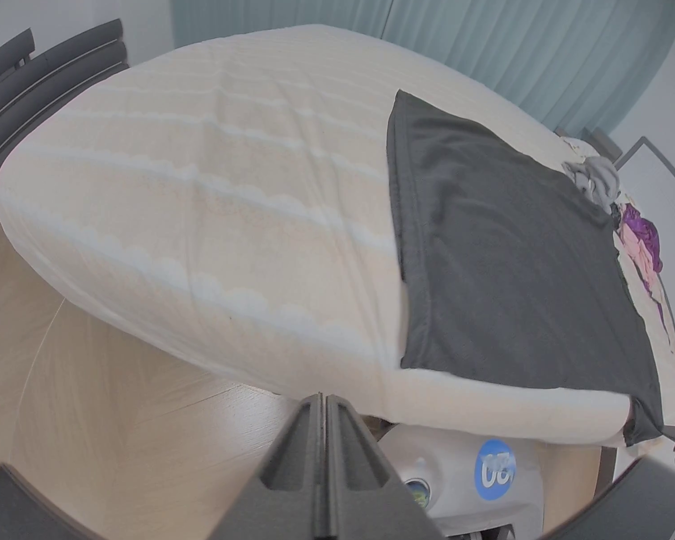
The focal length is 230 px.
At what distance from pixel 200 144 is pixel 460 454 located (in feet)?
1.56

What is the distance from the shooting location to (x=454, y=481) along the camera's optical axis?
0.705 ft

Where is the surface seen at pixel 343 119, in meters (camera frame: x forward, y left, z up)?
(0.248, -0.008, 0.178)

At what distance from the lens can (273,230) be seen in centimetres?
14.9

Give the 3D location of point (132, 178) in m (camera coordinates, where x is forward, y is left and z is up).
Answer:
(0.142, 0.165, 0.078)

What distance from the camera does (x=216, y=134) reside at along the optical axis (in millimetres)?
185

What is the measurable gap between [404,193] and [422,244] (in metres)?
0.06

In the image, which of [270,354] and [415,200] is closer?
[270,354]

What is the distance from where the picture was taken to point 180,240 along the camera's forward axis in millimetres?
131

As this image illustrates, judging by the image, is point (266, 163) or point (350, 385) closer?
point (350, 385)

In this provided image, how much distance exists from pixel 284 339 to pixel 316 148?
0.563ft

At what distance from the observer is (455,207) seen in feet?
0.67

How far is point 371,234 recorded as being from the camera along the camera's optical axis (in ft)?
0.55

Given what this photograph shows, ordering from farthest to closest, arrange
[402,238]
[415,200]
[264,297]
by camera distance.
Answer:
[415,200] > [402,238] > [264,297]

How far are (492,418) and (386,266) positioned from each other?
6.16 inches

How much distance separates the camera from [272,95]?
246 millimetres

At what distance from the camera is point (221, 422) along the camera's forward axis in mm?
401

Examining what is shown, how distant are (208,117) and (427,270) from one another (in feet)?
0.84

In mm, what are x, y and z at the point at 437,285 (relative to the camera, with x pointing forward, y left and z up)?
(153, -69, -10)

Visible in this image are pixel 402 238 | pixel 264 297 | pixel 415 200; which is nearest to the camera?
pixel 264 297

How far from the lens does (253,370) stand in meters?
0.15

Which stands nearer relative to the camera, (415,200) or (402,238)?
(402,238)

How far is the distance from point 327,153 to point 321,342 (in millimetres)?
168
